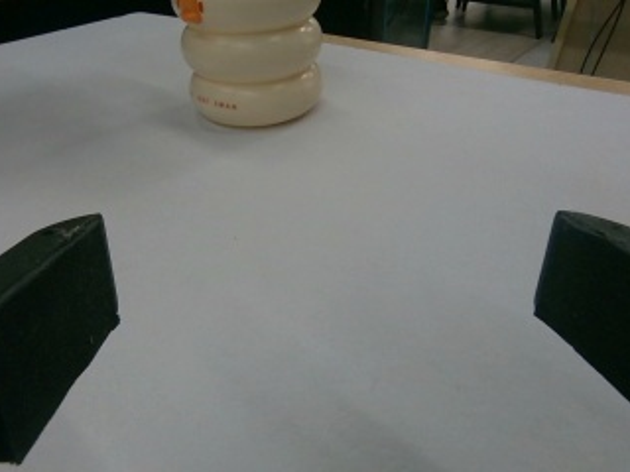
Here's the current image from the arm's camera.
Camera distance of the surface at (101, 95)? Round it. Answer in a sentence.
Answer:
The distance between the lens and the surface at (101, 95) is 38 centimetres.
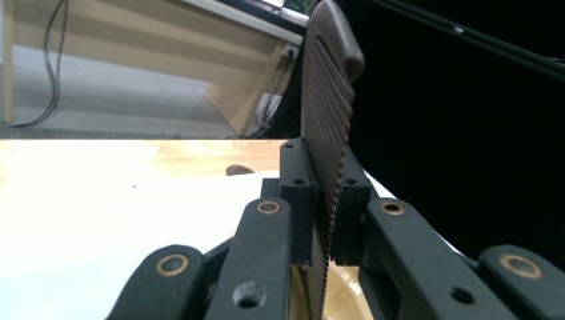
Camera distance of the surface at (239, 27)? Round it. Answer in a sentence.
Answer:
The distance between the lens and the surface at (239, 27) is 151 centimetres.
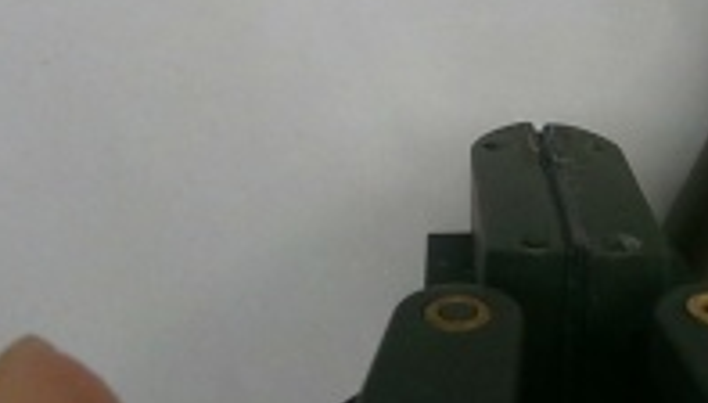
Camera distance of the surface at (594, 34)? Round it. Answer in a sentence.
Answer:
The distance between the lens and the surface at (594, 34) is 11 centimetres.
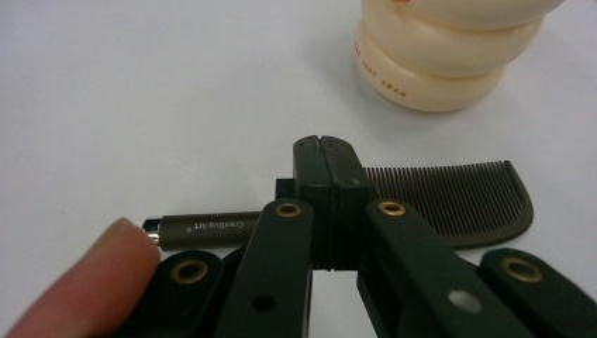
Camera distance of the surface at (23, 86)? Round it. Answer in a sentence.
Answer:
The distance between the lens and the surface at (23, 86) is 22 centimetres.
